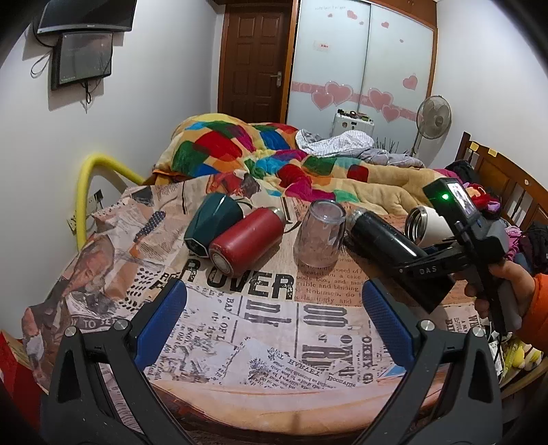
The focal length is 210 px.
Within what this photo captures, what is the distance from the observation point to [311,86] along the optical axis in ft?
5.68

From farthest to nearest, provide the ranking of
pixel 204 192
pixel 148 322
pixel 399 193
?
pixel 399 193, pixel 204 192, pixel 148 322

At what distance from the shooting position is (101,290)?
27.6 cm

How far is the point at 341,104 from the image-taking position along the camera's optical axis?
179.6 cm

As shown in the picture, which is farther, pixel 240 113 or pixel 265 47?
pixel 240 113

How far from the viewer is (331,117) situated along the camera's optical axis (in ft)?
6.19

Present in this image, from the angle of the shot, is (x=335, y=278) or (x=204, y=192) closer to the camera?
(x=335, y=278)

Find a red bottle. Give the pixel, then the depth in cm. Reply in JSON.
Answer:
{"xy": [245, 240], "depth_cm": 27.3}

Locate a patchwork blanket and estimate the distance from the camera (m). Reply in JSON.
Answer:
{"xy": [267, 154], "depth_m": 0.870}

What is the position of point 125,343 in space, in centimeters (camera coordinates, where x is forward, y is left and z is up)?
(5.5, 5.7, -4.7)

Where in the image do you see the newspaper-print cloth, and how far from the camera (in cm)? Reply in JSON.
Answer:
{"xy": [260, 329], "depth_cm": 22.7}

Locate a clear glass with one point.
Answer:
(320, 234)

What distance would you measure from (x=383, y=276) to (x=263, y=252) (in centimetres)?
19.1

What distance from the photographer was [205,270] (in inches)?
11.40

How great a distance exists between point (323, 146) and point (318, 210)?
791mm

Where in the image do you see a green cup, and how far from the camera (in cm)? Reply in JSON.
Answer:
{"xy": [212, 228], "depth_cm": 28.5}

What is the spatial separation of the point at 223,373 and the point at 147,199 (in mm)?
587

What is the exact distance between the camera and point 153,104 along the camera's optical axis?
4.240ft

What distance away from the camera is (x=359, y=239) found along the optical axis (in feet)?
0.99

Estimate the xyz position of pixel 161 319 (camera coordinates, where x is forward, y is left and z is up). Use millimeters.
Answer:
(78, 52, -45)

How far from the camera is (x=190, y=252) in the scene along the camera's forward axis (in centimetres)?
31.5

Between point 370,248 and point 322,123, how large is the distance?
1.97 m
